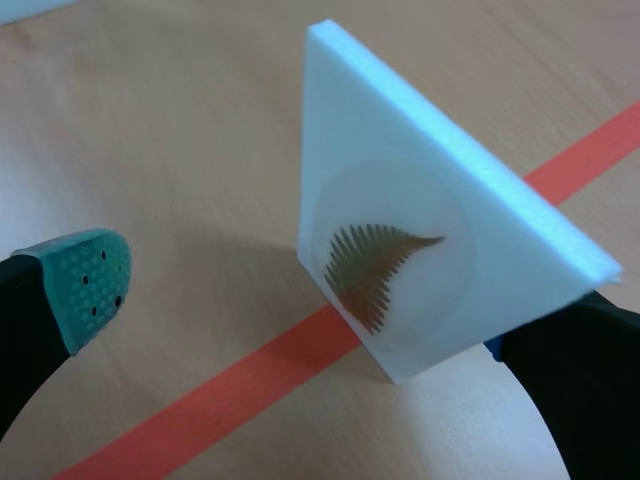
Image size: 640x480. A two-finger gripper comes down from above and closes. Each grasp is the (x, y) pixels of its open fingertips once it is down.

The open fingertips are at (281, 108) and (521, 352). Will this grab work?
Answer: Yes

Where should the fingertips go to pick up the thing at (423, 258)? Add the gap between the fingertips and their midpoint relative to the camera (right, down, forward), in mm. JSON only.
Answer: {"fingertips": [[295, 93], [521, 370]], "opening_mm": 83, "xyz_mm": [16, -6, 90]}

